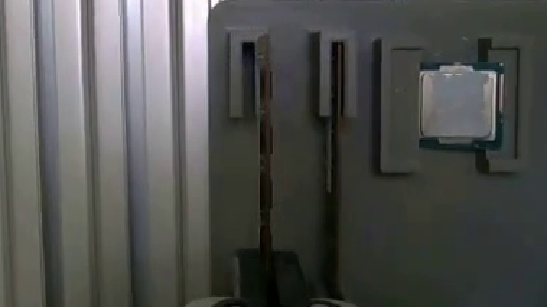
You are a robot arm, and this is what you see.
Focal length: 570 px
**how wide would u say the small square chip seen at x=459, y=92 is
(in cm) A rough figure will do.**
~3 cm

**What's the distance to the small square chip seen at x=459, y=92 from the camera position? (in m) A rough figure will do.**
~0.24 m

